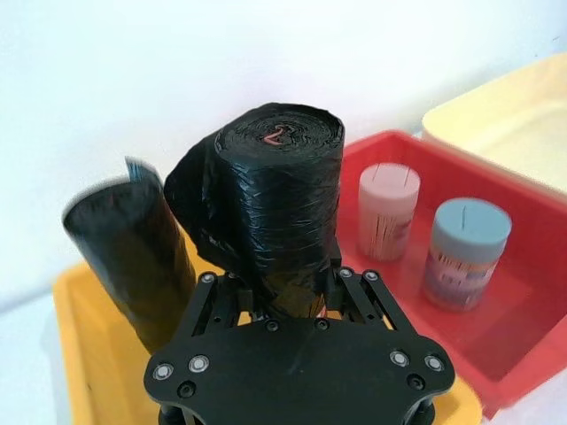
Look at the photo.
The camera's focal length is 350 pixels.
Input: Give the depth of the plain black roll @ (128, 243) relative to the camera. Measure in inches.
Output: 6.3 inches.
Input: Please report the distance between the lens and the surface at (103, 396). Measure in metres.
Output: 0.216 metres.
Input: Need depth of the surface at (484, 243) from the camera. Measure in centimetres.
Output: 23.5 centimetres.
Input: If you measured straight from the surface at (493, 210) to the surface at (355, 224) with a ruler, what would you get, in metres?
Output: 0.149 metres.
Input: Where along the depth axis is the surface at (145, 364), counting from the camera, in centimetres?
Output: 27.8 centimetres.
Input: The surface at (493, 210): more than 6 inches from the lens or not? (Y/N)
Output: Y.
